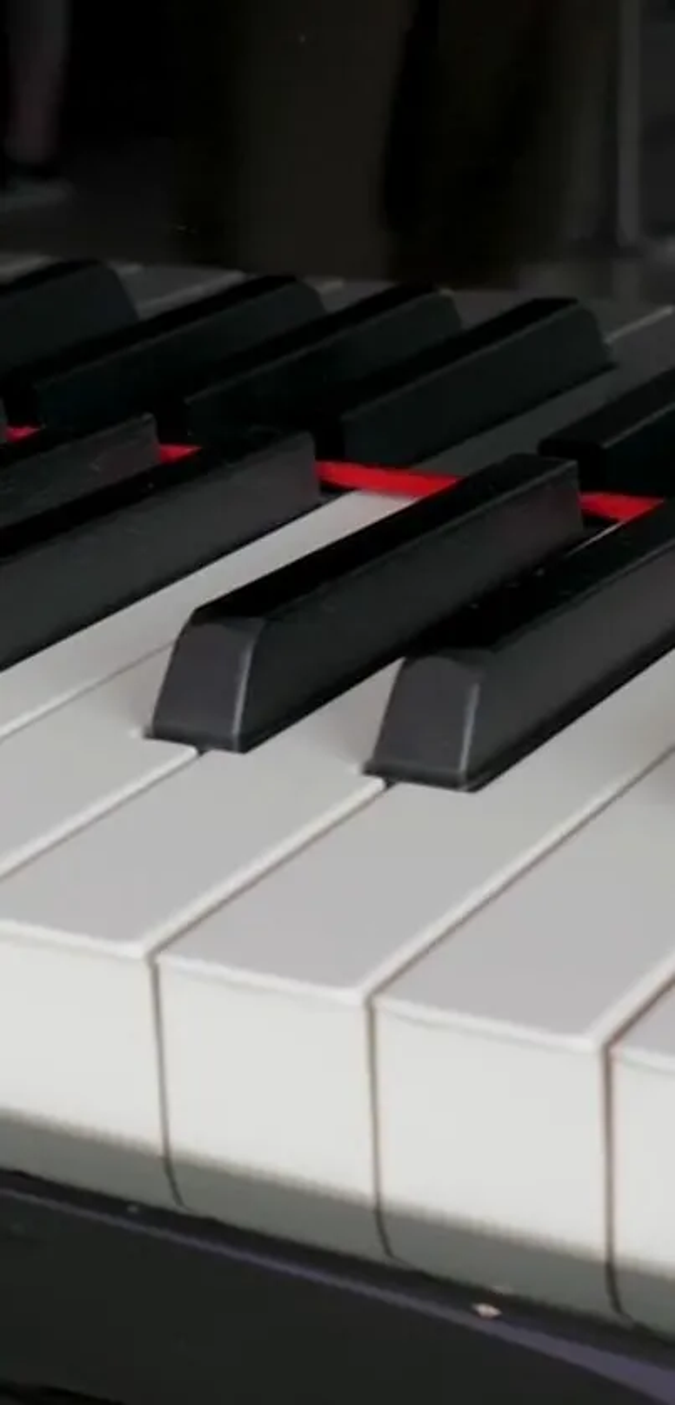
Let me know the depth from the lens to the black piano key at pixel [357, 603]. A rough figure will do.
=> It's roughly 17in from the lens.
